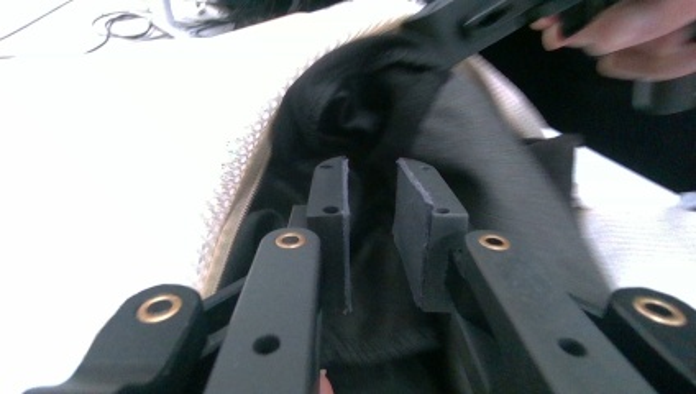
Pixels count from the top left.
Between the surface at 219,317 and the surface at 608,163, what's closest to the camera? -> Should be the surface at 219,317.
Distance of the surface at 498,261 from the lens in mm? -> 68 mm, roughly.
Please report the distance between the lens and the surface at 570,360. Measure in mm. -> 47 mm, roughly.
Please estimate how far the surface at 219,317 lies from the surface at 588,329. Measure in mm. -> I get 62 mm.
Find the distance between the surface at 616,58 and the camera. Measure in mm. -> 191 mm, roughly.
